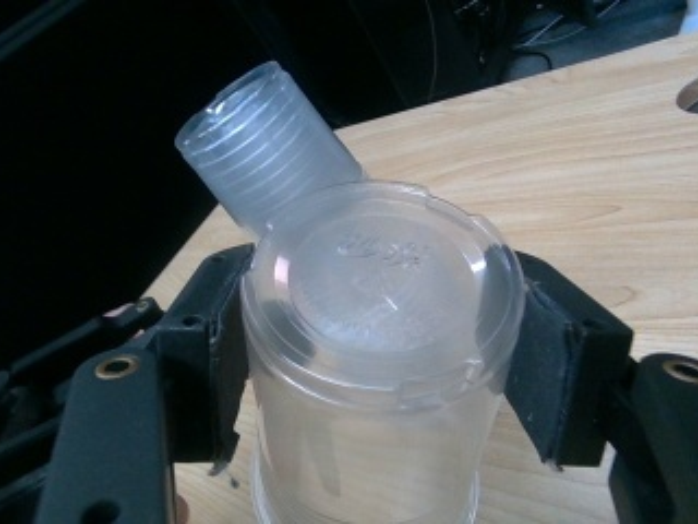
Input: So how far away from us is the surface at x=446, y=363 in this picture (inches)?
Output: 3.0 inches or so.
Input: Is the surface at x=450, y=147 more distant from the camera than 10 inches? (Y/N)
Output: Y
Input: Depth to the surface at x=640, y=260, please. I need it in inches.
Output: That's 10.1 inches.
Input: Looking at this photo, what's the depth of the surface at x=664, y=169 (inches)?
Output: I'd say 11.4 inches.
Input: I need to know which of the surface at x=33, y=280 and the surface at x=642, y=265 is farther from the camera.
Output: The surface at x=33, y=280.
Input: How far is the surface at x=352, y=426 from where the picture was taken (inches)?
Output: 3.0 inches or so.
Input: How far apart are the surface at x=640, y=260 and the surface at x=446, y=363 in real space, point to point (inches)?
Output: approx 8.9 inches
